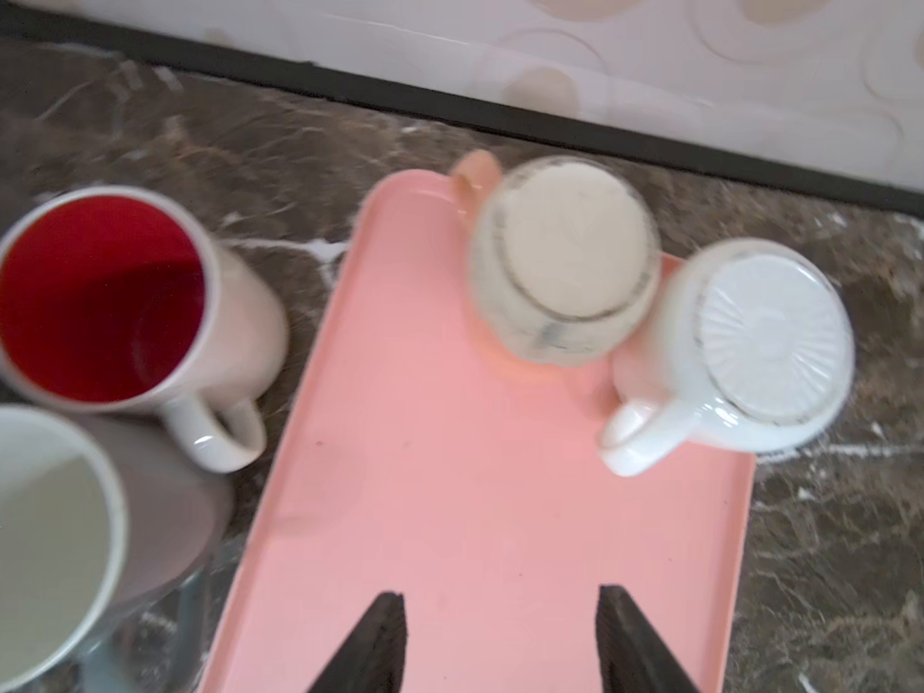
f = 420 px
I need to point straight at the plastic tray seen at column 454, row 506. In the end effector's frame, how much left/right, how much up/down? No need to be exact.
3cm left and 9cm down
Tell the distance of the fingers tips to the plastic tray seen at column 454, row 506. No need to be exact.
15cm
